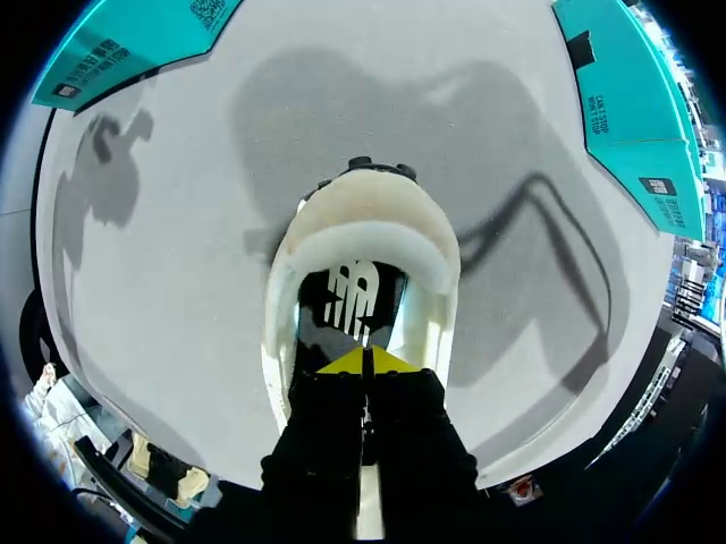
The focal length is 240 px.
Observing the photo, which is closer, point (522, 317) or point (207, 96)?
point (207, 96)

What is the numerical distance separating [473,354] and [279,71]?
0.958 feet

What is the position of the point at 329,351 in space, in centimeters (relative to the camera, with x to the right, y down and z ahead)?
(-2.3, 5.5, 13.6)

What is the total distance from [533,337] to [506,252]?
0.105 metres

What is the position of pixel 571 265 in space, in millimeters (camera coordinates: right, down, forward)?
(212, 5, 185)

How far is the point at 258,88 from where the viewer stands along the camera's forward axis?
13.8cm

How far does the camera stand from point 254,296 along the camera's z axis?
169 mm

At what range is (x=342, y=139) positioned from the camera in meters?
0.152

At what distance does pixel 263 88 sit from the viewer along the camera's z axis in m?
0.138

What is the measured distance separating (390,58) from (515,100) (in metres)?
0.117

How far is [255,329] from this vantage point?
175 millimetres

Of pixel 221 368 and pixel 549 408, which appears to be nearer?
pixel 221 368

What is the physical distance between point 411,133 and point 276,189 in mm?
104

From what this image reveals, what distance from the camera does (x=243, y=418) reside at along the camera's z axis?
19.5cm

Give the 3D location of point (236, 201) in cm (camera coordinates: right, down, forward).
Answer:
(-9.7, -4.4, 15.5)

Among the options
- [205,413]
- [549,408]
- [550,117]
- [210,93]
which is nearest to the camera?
[210,93]

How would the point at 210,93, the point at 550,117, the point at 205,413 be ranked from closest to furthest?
the point at 210,93 → the point at 550,117 → the point at 205,413

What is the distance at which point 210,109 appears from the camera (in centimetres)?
13.6

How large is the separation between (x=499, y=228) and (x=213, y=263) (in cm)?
22.9

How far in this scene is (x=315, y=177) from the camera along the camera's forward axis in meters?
0.156

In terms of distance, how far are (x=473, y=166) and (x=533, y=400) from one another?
0.298 meters

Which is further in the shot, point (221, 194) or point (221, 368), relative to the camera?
point (221, 368)

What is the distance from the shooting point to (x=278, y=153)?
0.151 meters
